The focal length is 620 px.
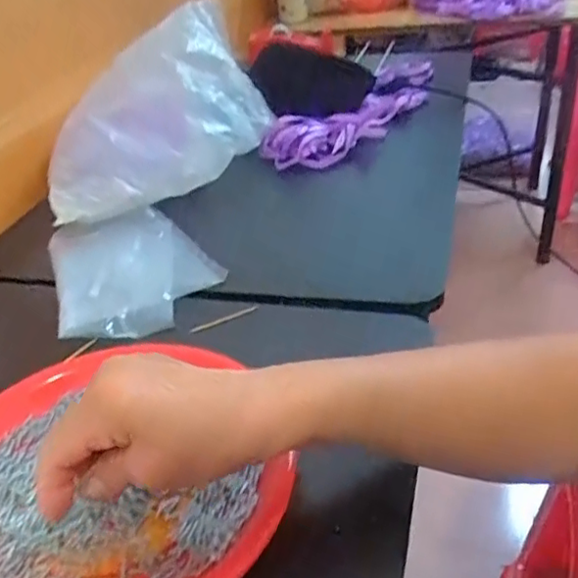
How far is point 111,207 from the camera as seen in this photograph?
2.158 feet

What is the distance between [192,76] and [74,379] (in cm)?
43.5

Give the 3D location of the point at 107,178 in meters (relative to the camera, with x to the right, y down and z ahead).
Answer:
(-0.193, -0.117, 0.667)

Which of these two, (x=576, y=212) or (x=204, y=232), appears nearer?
(x=204, y=232)

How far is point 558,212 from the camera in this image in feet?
7.004

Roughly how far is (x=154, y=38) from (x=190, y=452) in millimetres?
582

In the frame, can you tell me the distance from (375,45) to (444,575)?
1307mm

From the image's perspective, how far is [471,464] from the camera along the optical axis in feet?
1.164

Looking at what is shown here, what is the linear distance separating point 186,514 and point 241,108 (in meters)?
0.547

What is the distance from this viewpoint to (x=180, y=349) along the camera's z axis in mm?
460

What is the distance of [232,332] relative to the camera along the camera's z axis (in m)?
0.552

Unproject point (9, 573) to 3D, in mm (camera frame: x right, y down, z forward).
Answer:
(-157, 159, 342)

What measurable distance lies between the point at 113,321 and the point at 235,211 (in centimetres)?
38.3

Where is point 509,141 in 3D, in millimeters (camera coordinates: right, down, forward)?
(842, -561, 2402)

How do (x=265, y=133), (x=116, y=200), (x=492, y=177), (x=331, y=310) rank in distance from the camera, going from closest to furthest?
(x=331, y=310) → (x=116, y=200) → (x=265, y=133) → (x=492, y=177)

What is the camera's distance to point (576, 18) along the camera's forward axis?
137.8 centimetres

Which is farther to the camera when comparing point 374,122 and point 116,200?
point 374,122

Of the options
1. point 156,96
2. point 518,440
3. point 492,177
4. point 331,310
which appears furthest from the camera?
point 492,177

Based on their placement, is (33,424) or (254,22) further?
(254,22)

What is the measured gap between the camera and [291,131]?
0.798 m

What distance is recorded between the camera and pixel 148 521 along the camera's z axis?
36.1cm

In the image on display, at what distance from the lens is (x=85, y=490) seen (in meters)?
0.331

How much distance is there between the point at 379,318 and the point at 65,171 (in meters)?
0.381
